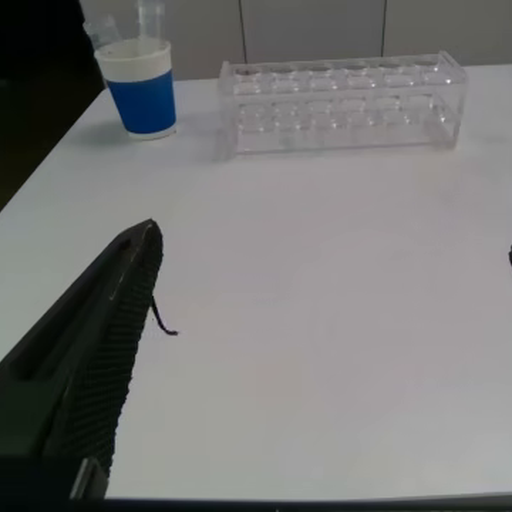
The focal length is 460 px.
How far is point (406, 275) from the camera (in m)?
0.330
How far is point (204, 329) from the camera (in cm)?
29.9
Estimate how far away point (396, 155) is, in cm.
46.6
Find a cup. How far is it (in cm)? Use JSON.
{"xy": [135, 59], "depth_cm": 45.4}
